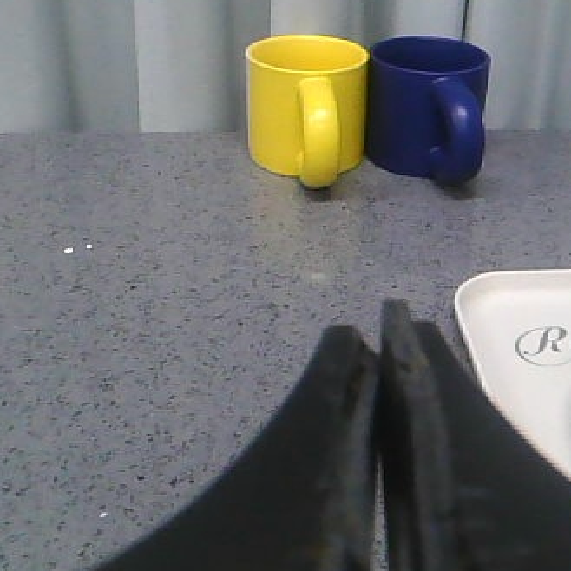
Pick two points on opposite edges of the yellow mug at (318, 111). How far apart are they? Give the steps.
Real span ≈ 8.3 cm
Edges: (249, 111), (363, 111)
Apparent span = 363 - 249 = 114 px
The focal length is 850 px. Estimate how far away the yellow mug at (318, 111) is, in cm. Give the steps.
Distance from the camera = focal length × real span / apparent span = 850 × 8.3 / 114 = 61.9 cm
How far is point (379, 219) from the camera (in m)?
0.56
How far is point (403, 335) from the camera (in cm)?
11.5
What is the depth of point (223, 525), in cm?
7.0
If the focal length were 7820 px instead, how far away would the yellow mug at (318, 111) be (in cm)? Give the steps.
Distance from the camera = focal length × real span / apparent span = 7820 × 8.3 / 114 = 569.4 cm
